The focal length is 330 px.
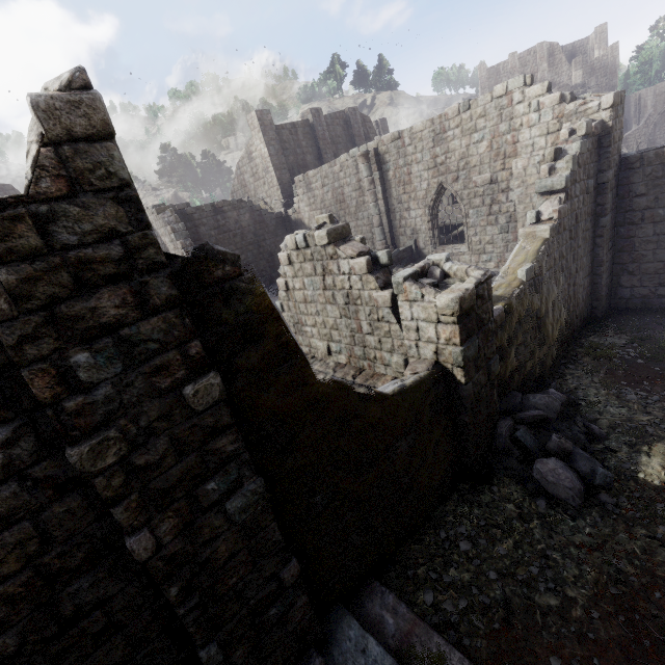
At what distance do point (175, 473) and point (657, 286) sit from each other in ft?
54.7

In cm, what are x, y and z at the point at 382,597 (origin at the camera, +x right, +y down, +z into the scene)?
(85, 448, 561)

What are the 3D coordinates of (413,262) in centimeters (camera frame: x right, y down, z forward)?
(437, -381, 1805)

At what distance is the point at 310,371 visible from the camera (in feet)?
14.9

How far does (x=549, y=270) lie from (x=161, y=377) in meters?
10.5

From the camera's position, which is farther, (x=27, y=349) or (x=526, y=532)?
(x=526, y=532)

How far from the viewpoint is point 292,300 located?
10.9 metres

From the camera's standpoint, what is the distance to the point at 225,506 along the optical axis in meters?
3.69

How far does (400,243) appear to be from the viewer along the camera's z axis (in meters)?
18.8

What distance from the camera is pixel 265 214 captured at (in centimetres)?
2486

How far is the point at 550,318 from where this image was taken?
32.9 ft

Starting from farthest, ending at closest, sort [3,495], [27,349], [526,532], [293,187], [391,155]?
[293,187], [391,155], [526,532], [3,495], [27,349]

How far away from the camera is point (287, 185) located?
83.6ft

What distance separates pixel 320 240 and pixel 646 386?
31.4 feet

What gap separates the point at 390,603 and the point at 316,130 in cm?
2958

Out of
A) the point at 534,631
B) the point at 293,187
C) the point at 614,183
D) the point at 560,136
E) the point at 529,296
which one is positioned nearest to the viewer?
the point at 534,631

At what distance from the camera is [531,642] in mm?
4742

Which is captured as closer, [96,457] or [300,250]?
[96,457]

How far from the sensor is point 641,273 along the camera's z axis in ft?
40.9

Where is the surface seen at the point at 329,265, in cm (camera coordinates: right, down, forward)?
(-7, -175, 870)

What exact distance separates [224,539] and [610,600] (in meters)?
5.75

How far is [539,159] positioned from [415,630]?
48.3 ft

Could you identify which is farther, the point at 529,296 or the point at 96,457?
the point at 529,296
